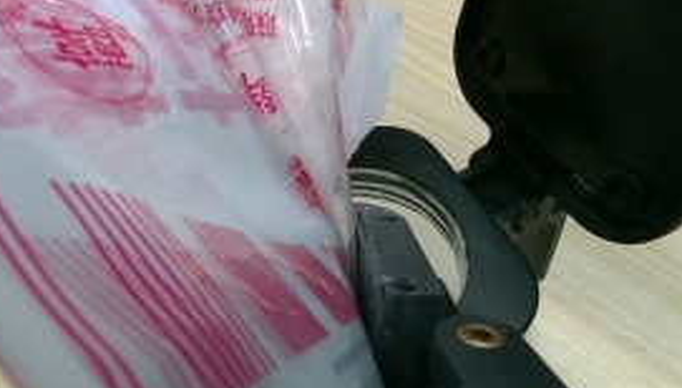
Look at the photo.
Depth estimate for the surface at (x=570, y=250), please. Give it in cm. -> About 22.7 cm
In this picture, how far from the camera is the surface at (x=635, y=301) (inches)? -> About 8.3 in
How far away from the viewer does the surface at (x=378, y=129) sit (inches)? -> About 6.2 in
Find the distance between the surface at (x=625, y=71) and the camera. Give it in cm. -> About 11.1 cm
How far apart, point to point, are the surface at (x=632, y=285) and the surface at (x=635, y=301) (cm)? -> About 0.6 cm
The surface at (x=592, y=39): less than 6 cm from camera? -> Nope
